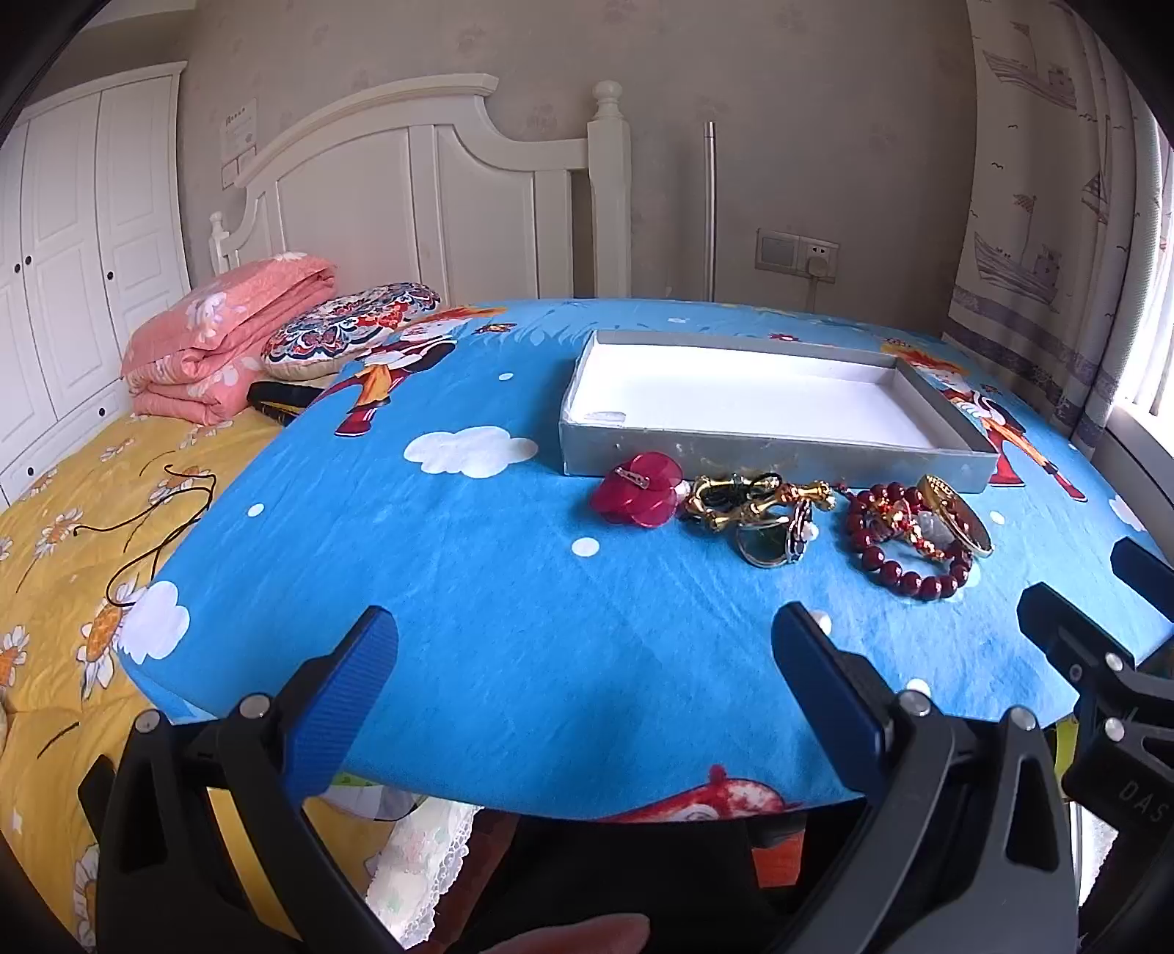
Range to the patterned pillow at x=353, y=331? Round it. Somewhere near 26 inches.
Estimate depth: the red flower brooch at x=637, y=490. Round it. 8 inches or so.
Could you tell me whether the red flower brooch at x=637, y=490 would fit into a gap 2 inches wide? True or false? True
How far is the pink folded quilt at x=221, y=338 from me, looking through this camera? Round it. The depth is 28 inches.
